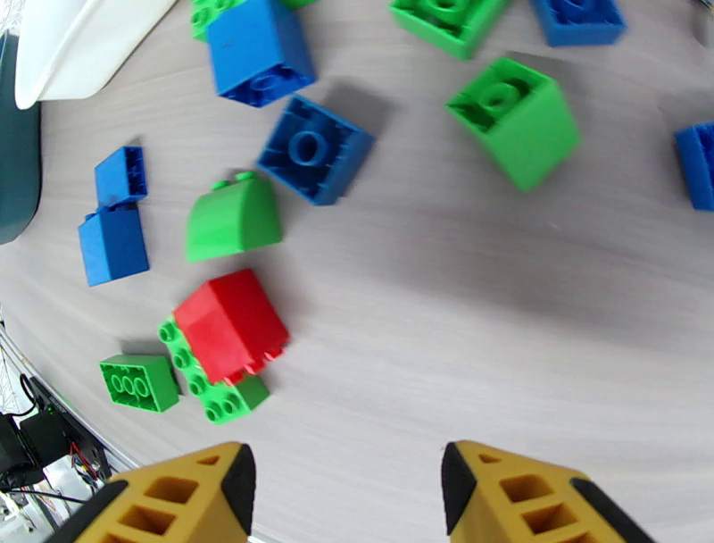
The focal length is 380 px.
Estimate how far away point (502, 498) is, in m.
0.060
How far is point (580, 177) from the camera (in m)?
0.116
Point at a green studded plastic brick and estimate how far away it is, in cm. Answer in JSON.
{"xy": [514, 108], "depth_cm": 10.4}
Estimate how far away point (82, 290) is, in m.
0.238
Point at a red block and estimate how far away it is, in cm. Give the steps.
Position in the image: (231, 327)
Endpoints: (205, 282), (258, 373)
Size in pixels = sqrt((258 - 205)**2 + (373 - 282)**2) = 105 px
Physical size ~ 4.3 cm
Distance = focal length * physical size / size in pixels = 380 * 4.3 / 105 = 15.6 cm
